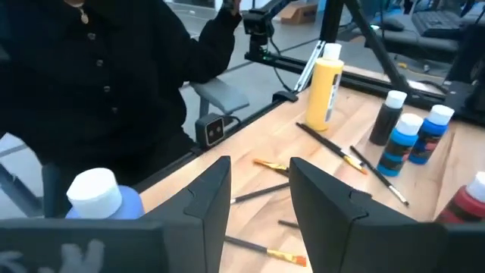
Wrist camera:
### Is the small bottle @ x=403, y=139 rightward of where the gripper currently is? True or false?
true

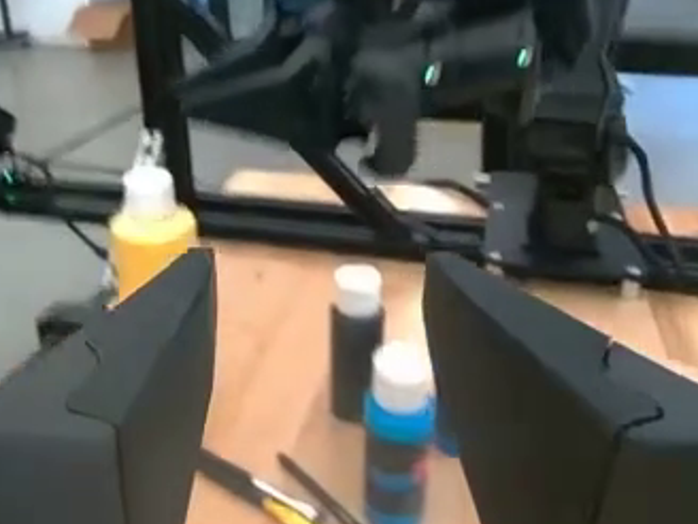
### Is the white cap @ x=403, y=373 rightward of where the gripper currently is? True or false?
true

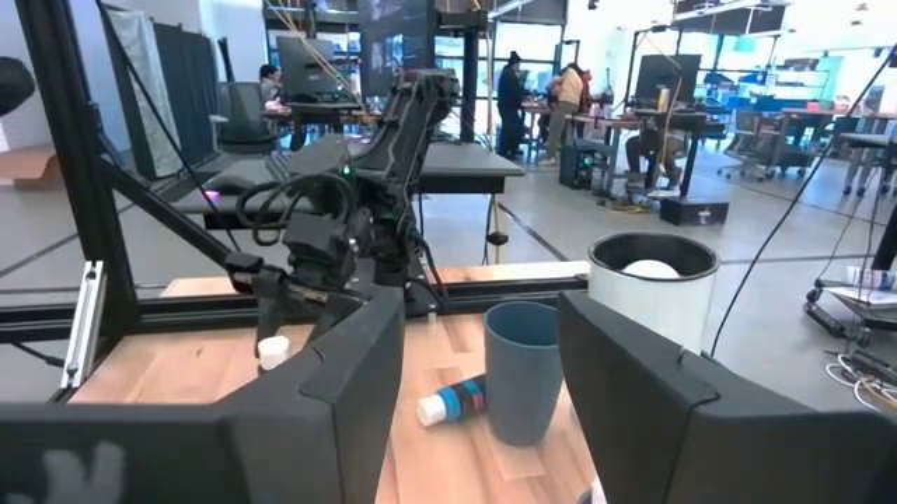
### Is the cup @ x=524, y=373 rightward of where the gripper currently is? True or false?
true

